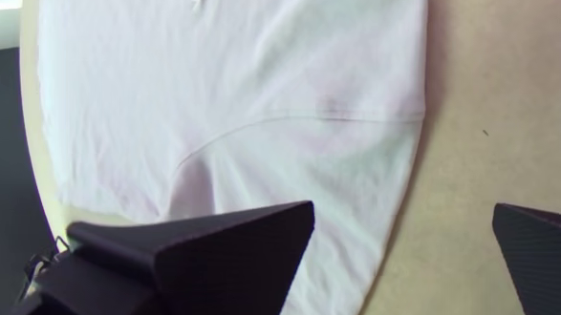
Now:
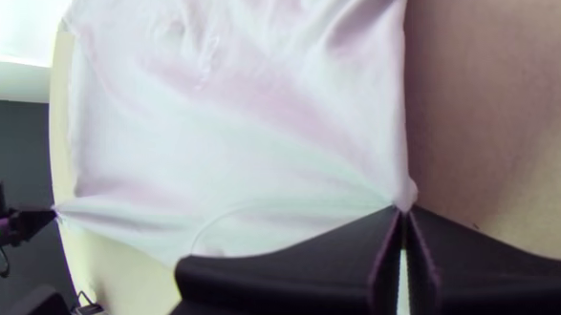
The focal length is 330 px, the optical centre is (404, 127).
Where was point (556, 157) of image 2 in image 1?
out of view
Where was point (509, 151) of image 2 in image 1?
[526, 52]
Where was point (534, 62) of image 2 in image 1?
out of view
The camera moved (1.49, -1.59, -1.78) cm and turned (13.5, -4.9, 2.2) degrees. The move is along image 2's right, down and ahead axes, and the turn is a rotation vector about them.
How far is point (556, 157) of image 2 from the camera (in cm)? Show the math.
Match in image 1: out of view, so can't triangulate
Depth ≈ 15.1 cm
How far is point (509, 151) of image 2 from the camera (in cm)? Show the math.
Match in image 1: (526, 52)
Lens distortion: too large to triangulate
Depth ≈ 15.9 cm
